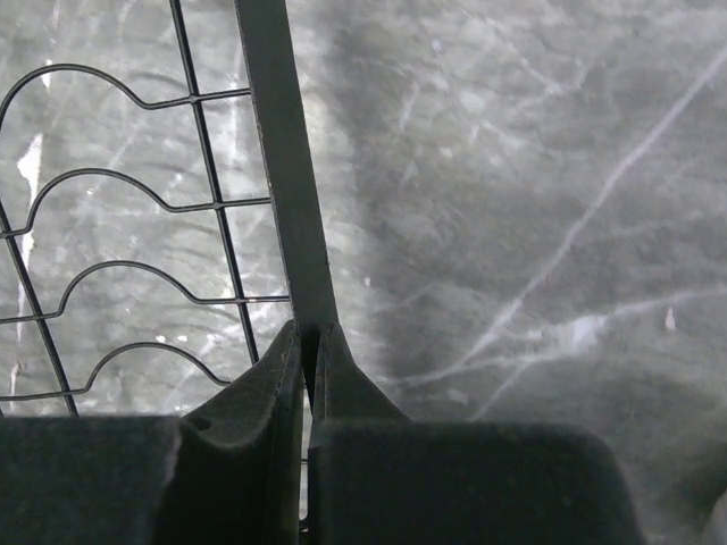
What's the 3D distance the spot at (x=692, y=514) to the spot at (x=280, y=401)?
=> Looks like 0.215 m.
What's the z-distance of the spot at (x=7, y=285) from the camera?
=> The camera is 0.216 m from the spot at (x=7, y=285).
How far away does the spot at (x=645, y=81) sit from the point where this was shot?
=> Maybe 0.167 m.
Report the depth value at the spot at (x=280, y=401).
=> 0.085 m.
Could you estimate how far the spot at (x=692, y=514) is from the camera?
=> The camera is 0.214 m from the spot at (x=692, y=514).
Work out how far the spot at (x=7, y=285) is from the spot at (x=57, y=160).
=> Around 0.068 m.
